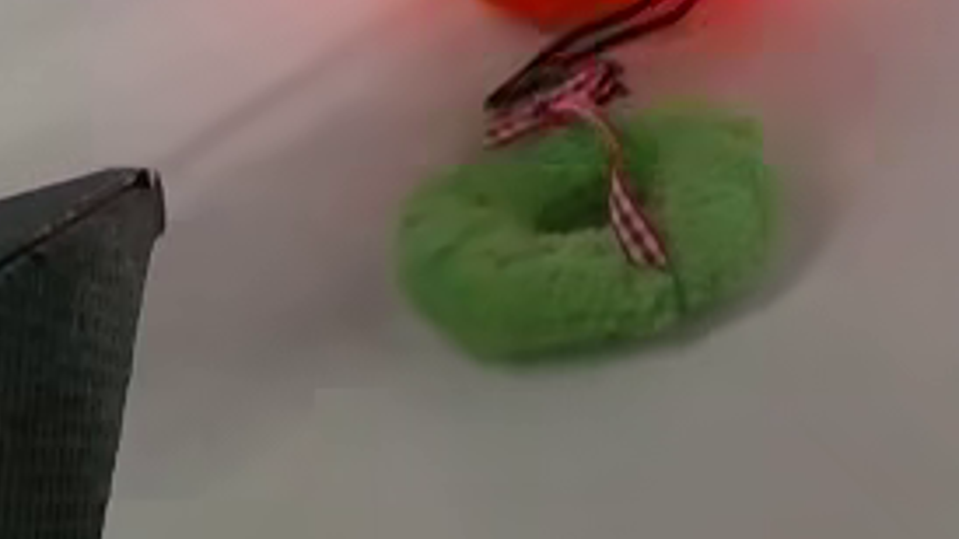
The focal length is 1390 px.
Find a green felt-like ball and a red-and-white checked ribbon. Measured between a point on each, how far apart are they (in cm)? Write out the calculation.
Green felt-like ball: pixel (512, 264), depth: about 24.9 cm
Red-and-white checked ribbon: pixel (575, 99), depth: about 28.3 cm
Difference in the image plane: about 3.2 cm
Depth difference = 28.3 - 24.9 = 3.4 cm
Straight-line distance = sqrt(difference in the image plane^2 + depth difference^2) = sqrt(3.2^2 + 3.4^2) = 4.7 cm
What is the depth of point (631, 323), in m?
0.243
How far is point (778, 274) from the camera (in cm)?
25.2
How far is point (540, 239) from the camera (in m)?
0.256
